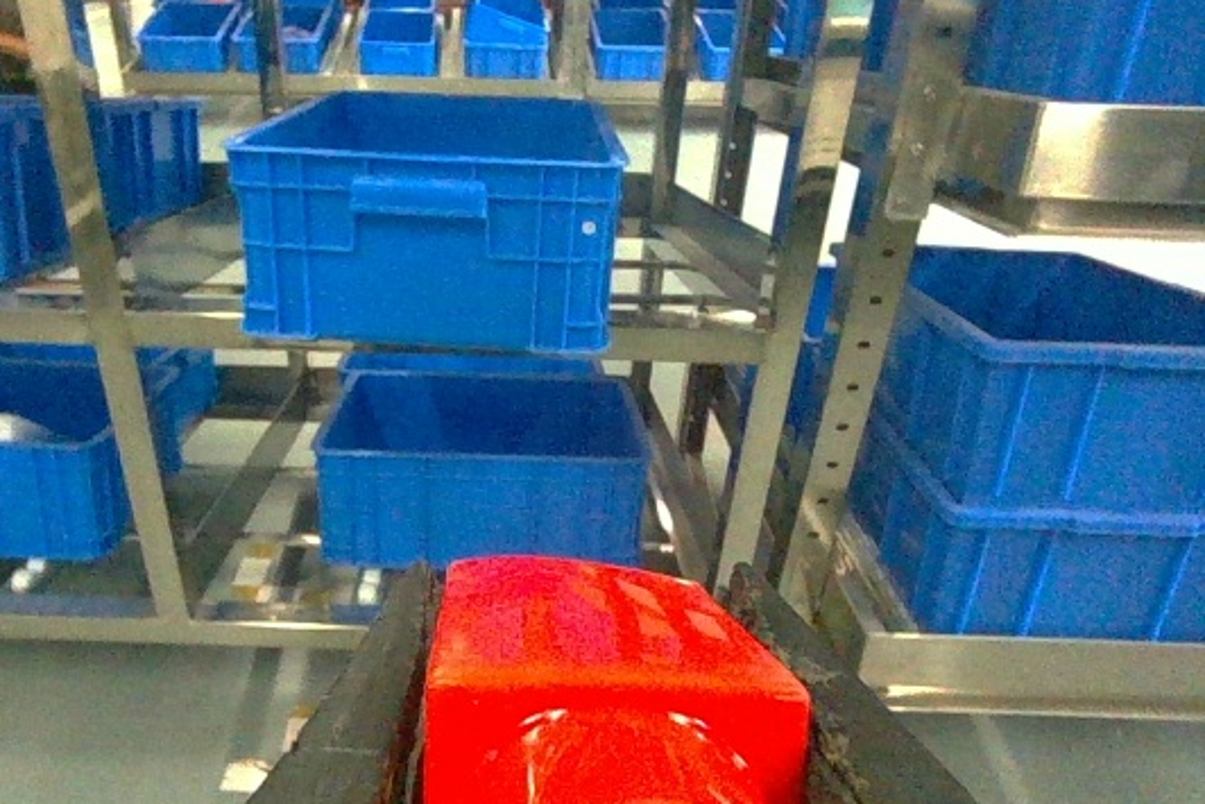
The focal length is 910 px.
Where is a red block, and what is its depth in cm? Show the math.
Pixel: (619, 732)
Opposite edges: (426, 734), (807, 734)
Span in pixels = 807 − 426 = 381 px
True span ≈ 3.1 cm
Distance from the camera = focal length × true span / span in pixels = 910 × 3.1 / 381 = 7.4 cm
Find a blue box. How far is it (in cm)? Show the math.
Pixel: (438, 220)
Opposite edges: (240, 213), (614, 228)
Span in pixels = √((614 − 240)² + (228 − 213)²) = 374 px
True span ≈ 30.3 cm
Distance from the camera = focal length × true span / span in pixels = 910 × 30.3 / 374 = 73.7 cm
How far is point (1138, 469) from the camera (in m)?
0.868
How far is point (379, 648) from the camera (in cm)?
7.7
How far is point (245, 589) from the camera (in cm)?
133.8
